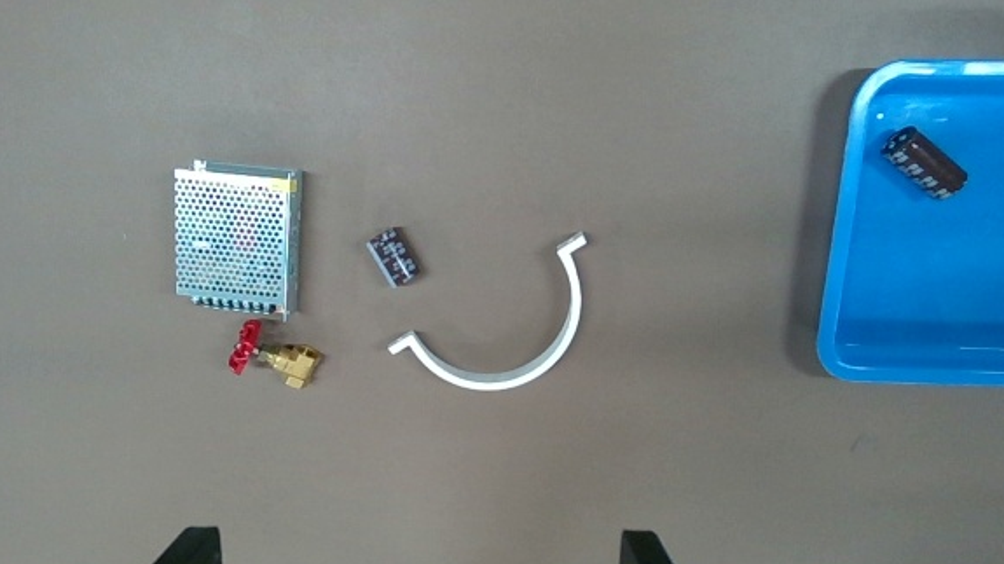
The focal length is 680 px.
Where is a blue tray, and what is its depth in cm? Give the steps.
Position in the image: (921, 276)
Edge pixels: (916, 61), (916, 381)
Size in pixels = 381 − 61 = 320 px
True size ≈ 26.3 cm
Depth = focal length × true size ÷ size in pixels = 680 × 26.3 ÷ 320 = 55.9 cm
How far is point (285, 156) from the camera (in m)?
0.594
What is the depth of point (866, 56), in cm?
54.8
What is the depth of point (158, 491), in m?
0.683
